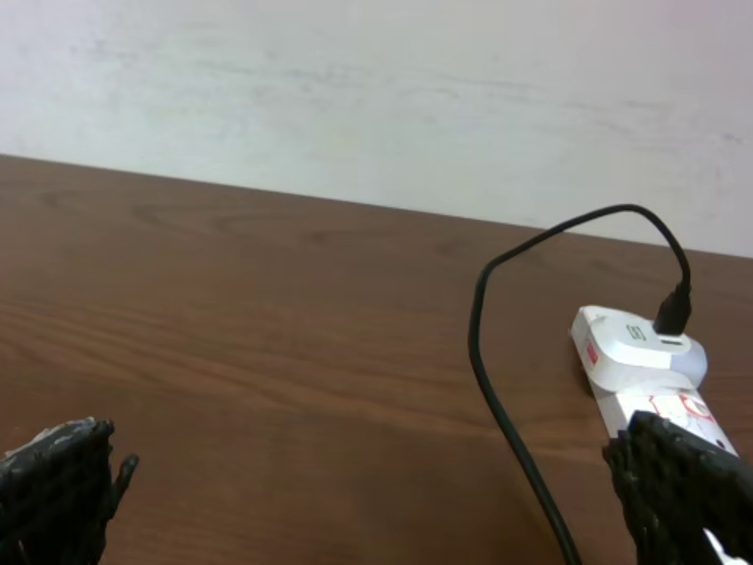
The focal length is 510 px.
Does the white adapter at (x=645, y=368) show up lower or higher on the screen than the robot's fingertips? higher
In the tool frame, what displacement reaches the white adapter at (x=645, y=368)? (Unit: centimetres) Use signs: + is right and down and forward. +18.1, +11.0, +19.4
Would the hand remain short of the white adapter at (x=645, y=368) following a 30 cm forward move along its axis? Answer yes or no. no
